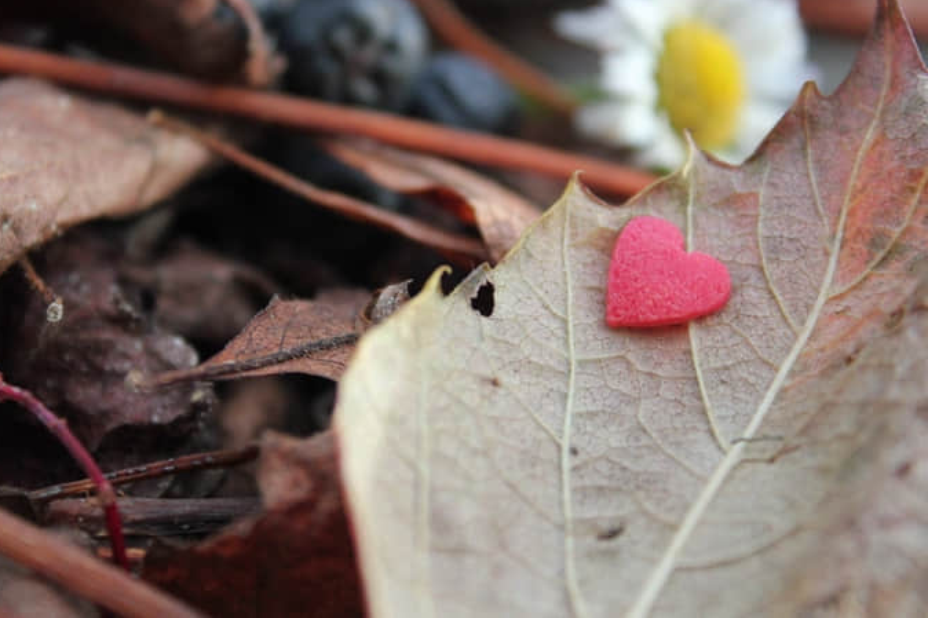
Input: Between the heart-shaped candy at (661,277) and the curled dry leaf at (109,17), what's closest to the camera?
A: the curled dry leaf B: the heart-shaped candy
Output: B
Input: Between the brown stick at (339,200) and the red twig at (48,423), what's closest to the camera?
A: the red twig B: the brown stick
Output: A
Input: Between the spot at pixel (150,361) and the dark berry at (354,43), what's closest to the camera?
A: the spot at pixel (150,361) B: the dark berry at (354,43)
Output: A
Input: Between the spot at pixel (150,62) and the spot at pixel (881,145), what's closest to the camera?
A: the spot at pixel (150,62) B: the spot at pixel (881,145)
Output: B
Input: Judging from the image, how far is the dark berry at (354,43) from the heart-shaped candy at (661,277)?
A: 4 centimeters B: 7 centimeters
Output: A
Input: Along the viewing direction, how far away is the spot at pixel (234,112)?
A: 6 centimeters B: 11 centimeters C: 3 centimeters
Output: B
